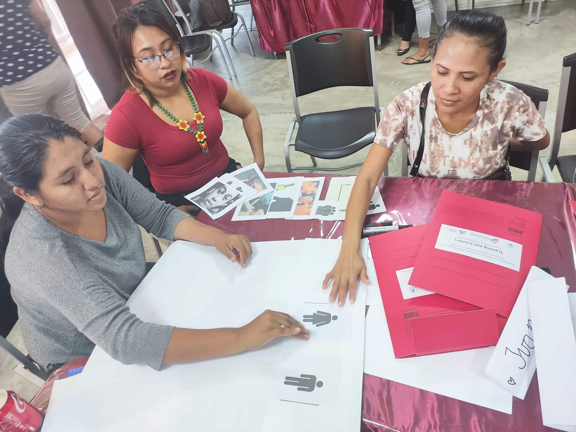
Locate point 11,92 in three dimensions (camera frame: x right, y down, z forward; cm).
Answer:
(-168, -75, 234)

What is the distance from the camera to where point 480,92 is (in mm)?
1159

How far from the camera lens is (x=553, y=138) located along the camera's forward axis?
1427mm

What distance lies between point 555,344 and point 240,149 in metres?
2.59

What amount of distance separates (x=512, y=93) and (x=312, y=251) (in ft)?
2.54

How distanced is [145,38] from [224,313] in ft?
3.45

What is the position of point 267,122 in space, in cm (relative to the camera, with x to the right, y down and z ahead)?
(-17, -79, 323)

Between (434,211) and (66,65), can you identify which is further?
(66,65)

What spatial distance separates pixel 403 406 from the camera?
69 centimetres

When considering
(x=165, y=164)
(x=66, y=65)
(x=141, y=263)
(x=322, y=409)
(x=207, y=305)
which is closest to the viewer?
(x=322, y=409)

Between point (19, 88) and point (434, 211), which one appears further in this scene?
point (19, 88)

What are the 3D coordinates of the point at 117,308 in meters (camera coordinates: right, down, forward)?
(-0.40, 0.22, 0.90)

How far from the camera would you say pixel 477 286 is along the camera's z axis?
81 centimetres

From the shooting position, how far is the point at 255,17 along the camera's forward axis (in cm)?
403

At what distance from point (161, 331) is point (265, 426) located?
320 millimetres

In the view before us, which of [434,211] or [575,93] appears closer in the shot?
[434,211]

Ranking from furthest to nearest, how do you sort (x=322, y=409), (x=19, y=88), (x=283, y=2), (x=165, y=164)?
1. (x=283, y=2)
2. (x=19, y=88)
3. (x=165, y=164)
4. (x=322, y=409)

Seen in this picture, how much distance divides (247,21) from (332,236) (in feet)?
17.3

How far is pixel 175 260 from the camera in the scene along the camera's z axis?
1.13 meters

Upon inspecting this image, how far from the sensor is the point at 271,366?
80cm

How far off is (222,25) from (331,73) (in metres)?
2.68

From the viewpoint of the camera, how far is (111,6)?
357cm

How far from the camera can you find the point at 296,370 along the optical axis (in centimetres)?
77
